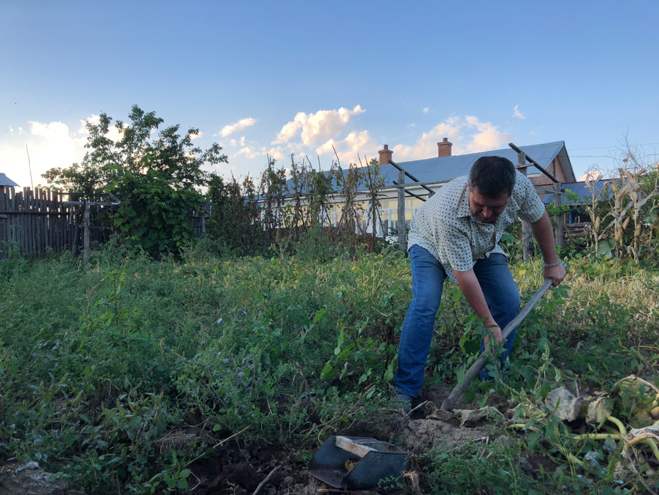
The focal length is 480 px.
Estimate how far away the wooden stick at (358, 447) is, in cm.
200.8
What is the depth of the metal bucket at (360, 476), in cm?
194.7
